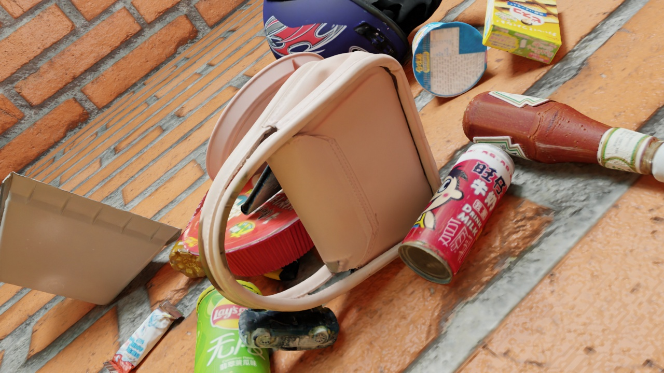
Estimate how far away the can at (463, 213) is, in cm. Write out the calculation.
Edges: (498, 147), (418, 274)
True size ≈ 13.9 cm
Size in pixels = sqrt((498 - 418)^2 + (274 - 147)^2) = 150 px
Focal length ≈ 480 px
Depth = focal length * true size / size in pixels = 480 * 13.9 / 150 = 44.5 cm
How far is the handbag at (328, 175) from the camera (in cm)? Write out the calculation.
Edges: (299, 53), (299, 311)
True size ≈ 23.1 cm
Size in pixels = 311 - 53 = 258 px
Depth = focal length * true size / size in pixels = 480 * 23.1 / 258 = 43.0 cm
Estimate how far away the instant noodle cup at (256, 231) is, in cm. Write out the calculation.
Edges: (185, 250), (291, 205)
True size ≈ 14.0 cm
Size in pixels = sqrt((291 - 185)^2 + (250 - 205)^2) = 115 px
Depth = focal length * true size / size in pixels = 480 * 14.0 / 115 = 58.4 cm
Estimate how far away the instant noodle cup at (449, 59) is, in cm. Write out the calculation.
Edges: (412, 59), (486, 59)
True size ≈ 10.5 cm
Size in pixels = 486 - 412 = 74 px
Depth = focal length * true size / size in pixels = 480 * 10.5 / 74 = 68.1 cm
